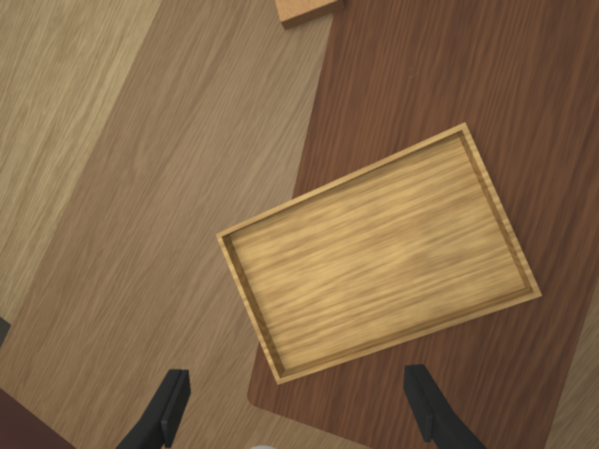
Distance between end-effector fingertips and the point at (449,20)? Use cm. 44.5 centimeters
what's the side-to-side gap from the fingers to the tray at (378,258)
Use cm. right by 10.2 centimeters
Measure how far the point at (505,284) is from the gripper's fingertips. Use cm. 36.8 centimeters
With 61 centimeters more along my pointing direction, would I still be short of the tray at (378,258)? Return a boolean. false
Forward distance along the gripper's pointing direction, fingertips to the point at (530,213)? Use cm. 28.2 centimeters
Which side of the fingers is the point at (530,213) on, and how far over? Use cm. right by 26.5 centimeters
